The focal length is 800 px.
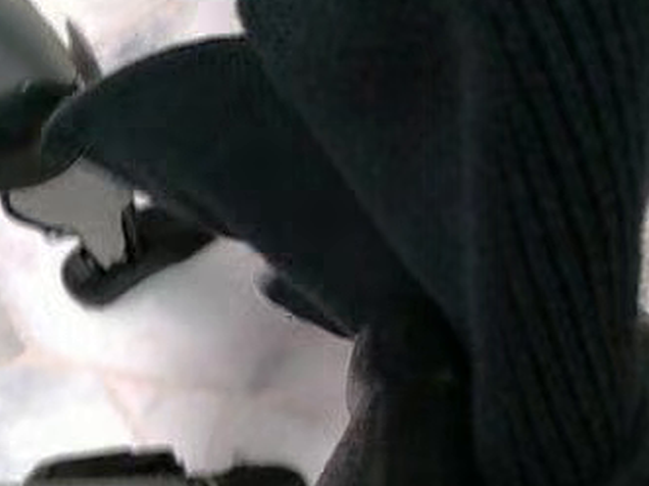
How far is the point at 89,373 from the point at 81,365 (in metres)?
0.011

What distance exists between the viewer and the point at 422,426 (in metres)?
0.062

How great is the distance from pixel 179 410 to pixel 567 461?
73.8 centimetres

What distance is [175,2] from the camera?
2.874 ft

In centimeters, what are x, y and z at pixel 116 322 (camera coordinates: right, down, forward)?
(-19.8, 7.7, 78.6)

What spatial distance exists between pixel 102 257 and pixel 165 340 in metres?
0.127

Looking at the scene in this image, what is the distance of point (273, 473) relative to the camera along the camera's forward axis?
0.653 m

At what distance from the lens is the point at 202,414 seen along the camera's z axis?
76.1 centimetres

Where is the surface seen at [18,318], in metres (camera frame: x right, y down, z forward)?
(-0.295, 0.075, 0.804)

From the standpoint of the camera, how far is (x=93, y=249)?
65.7 cm

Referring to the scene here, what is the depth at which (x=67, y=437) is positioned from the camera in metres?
0.768

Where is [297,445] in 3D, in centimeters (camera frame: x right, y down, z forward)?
(-2.4, 19.0, 73.9)

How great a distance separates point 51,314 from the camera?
0.800 m

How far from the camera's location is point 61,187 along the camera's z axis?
1.640 ft

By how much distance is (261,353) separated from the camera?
0.767 metres
